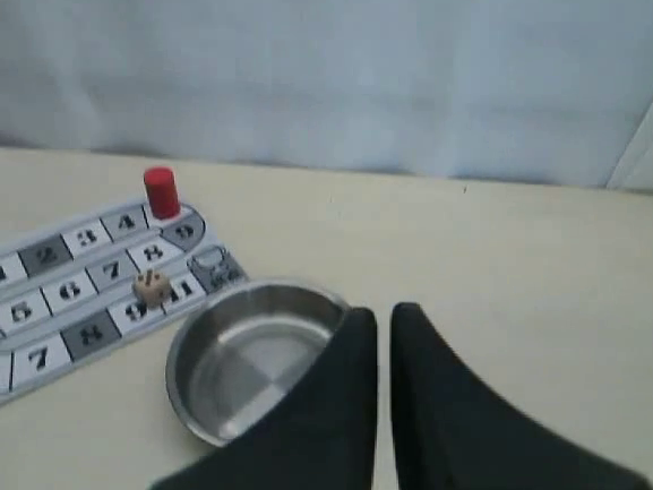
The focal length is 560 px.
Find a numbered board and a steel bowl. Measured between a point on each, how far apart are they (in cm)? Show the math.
Numbered board: at (71, 309), depth ≈ 58.3 cm
Steel bowl: at (240, 352), depth ≈ 55.2 cm
Gap in the image plane ≈ 18.4 cm
Depth gap = 58.3 - 55.2 = 3.1 cm
Total distance = √(gap in the image plane² + depth gap²) = √(18.4² + 3.1²) = 18.7 cm
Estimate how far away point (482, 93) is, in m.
0.69
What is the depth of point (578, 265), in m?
0.67
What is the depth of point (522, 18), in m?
0.63
